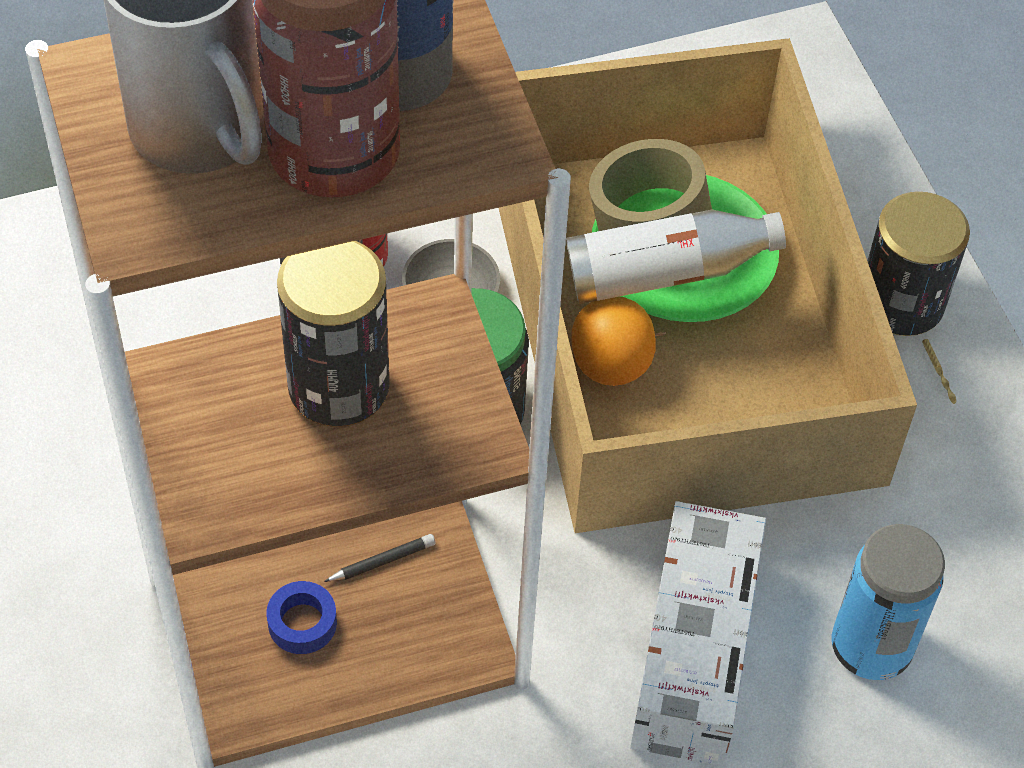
(1) Is it the box near (699,634) or the mug near (189,81) that's farther from the camera?
Solution: the box
(2) I need to know which is nearer the camera, the spot at (80,119) or the spot at (655,327).
Solution: the spot at (80,119)
(3) I'd like to know the distance between the box near (699,634) and the spot at (80,119). Measure in m.
Solution: 0.66 m
(4) What distance separates the spot at (995,712) from the camera, in m?
Solution: 1.63 m
(5) Is the spot at (752,85) nearer to the camera than the spot at (359,221), or the other way round?
Solution: the spot at (359,221)
(6) i need the depth for the spot at (894,175)
Measure in m.
Solution: 1.91 m
